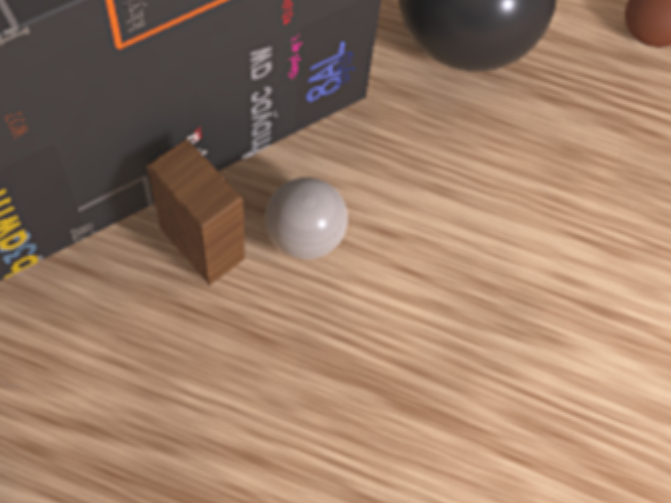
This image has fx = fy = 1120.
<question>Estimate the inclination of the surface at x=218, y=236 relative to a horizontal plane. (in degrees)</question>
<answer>90</answer>
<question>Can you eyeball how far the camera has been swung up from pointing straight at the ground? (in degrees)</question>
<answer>23</answer>
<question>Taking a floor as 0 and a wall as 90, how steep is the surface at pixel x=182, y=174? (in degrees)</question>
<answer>0</answer>
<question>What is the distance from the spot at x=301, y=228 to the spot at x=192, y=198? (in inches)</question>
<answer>2</answer>
